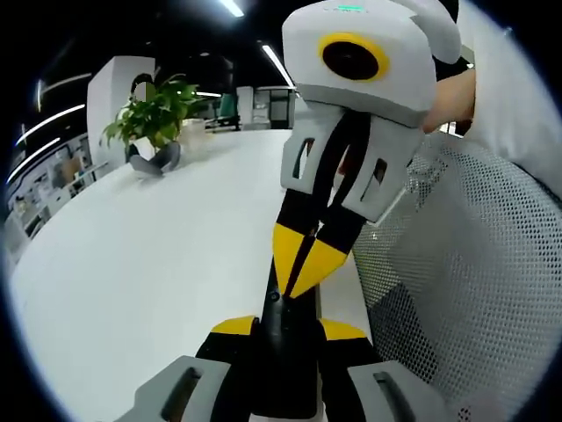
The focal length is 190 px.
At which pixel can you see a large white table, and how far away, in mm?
(159,246), 185 mm

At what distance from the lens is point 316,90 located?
0.269 ft

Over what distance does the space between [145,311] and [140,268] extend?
2.43 inches

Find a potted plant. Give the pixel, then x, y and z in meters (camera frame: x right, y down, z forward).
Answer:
(154,119), at (-0.403, -0.315, 0.368)

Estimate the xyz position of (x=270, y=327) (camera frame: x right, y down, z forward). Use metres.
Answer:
(-0.012, 0.060, 0.098)

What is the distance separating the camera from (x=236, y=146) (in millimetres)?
690

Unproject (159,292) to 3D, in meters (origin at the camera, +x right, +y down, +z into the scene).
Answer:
(-0.124, 0.062, 0.134)

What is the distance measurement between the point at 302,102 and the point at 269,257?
0.461 feet

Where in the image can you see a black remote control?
(285, 369)

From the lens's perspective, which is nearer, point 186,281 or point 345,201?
point 345,201

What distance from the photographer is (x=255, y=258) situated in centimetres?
18.1

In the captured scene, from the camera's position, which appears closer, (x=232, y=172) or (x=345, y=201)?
(x=345, y=201)

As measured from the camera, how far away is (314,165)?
10.1 cm

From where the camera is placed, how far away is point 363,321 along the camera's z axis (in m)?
0.123

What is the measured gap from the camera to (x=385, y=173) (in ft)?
0.286

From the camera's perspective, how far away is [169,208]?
0.859ft

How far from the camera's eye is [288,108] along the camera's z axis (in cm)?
464.9

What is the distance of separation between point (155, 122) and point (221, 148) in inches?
12.82

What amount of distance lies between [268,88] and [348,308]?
5.447 metres

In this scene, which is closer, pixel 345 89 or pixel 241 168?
pixel 345 89
